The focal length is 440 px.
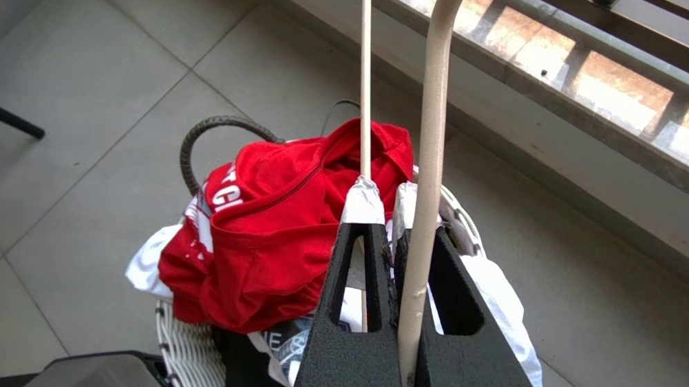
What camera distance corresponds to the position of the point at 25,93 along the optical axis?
1.200 meters

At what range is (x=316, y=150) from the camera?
477 millimetres

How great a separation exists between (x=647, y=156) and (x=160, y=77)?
39.94 inches

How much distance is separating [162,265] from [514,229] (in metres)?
0.583

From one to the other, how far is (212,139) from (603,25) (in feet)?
2.494

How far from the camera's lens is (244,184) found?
1.345ft

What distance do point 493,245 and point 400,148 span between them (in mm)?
395

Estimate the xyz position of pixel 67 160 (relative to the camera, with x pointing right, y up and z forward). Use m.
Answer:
(-0.660, 0.078, 1.076)

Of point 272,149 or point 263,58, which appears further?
point 263,58

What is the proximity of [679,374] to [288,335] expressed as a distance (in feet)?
1.962

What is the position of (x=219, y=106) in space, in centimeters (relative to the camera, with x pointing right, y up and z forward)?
(-28.0, 19.6, 102.3)

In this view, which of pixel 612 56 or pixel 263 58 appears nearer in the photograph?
pixel 612 56

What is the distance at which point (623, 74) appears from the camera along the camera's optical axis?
52.6 centimetres

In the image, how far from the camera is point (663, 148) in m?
0.487

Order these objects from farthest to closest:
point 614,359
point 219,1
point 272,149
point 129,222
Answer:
point 219,1, point 129,222, point 614,359, point 272,149

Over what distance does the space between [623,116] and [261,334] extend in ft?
1.540

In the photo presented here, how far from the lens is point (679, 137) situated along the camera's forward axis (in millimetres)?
487

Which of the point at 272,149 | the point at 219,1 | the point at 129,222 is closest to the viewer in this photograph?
the point at 272,149

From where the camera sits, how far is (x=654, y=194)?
1.827ft

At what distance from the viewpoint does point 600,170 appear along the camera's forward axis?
60.9 centimetres

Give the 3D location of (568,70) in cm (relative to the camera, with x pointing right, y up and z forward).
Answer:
(27.3, 15.0, 54.6)

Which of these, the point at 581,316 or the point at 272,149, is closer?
the point at 272,149

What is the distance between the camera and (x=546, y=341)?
70.3cm
